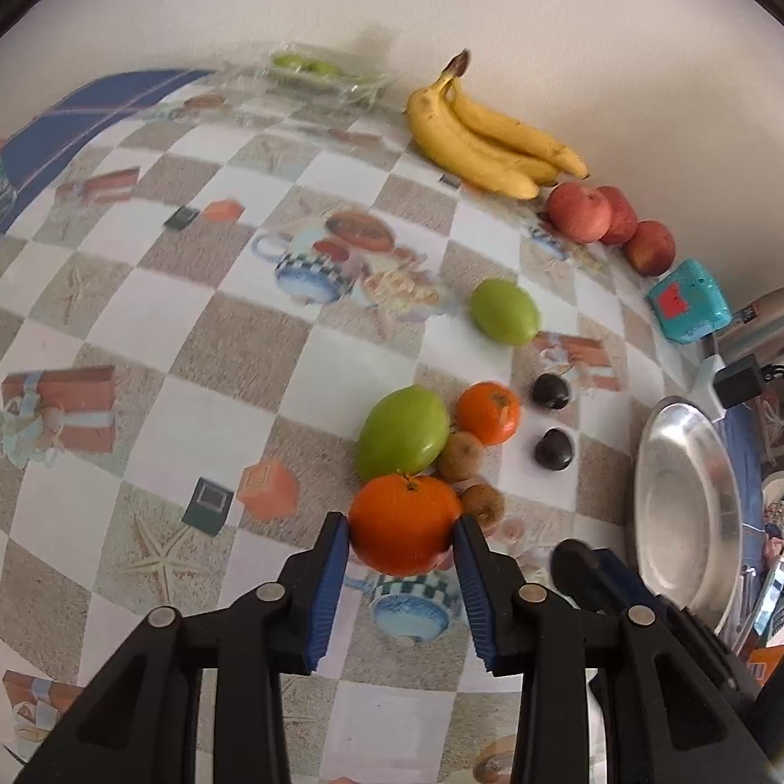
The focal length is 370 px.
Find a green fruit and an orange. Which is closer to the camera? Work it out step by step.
Green fruit: at (405, 431), depth: about 17.0 cm
Orange: at (401, 518), depth: about 11.4 cm
Depths: 11.4 < 17.0
Answer: orange
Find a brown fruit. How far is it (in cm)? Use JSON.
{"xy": [482, 502], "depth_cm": 18.3}
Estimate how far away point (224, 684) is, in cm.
4.8
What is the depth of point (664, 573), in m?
0.242
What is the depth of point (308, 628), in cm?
7.0
